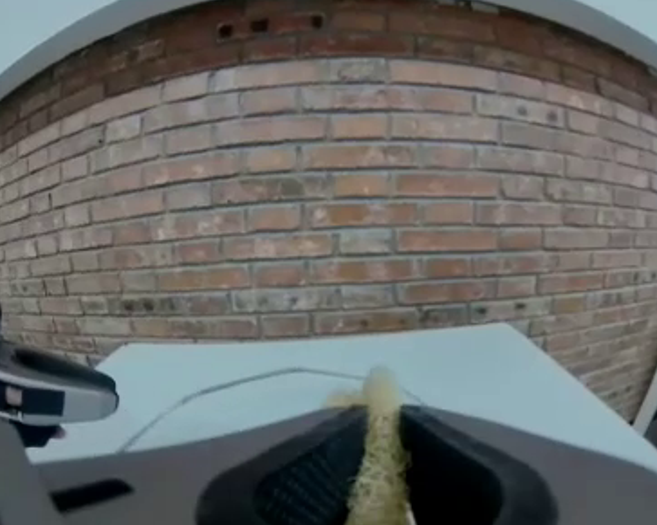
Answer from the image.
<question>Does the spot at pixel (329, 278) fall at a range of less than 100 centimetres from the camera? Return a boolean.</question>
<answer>True</answer>
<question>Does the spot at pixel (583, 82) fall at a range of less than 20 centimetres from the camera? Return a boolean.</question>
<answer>False</answer>
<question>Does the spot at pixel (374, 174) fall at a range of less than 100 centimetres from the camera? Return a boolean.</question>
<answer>True</answer>
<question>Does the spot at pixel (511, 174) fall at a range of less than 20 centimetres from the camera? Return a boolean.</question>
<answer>False</answer>
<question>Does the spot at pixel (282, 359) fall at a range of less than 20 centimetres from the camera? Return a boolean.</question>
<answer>False</answer>
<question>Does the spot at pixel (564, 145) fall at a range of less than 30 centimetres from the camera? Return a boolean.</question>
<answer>False</answer>
